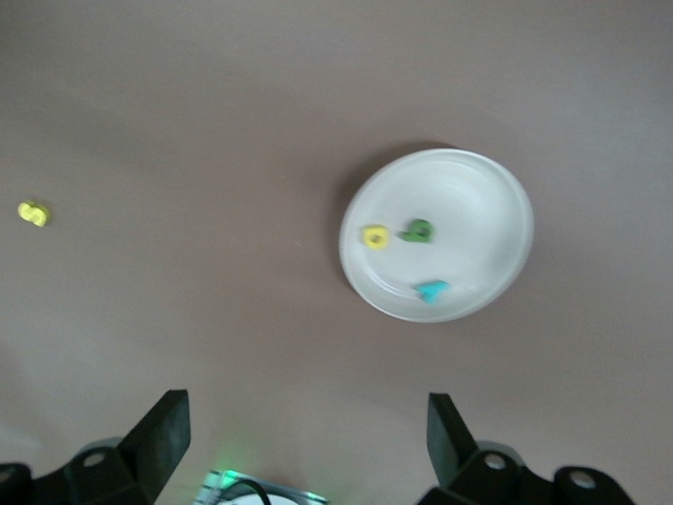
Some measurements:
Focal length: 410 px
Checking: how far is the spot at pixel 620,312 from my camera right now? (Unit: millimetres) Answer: 501 millimetres
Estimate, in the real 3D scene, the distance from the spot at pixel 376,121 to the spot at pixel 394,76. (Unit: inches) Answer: 1.7 inches
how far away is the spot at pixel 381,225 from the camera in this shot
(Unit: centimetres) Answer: 43.6 centimetres
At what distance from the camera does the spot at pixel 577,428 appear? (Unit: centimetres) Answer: 58.6 centimetres
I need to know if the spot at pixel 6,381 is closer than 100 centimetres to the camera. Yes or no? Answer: yes
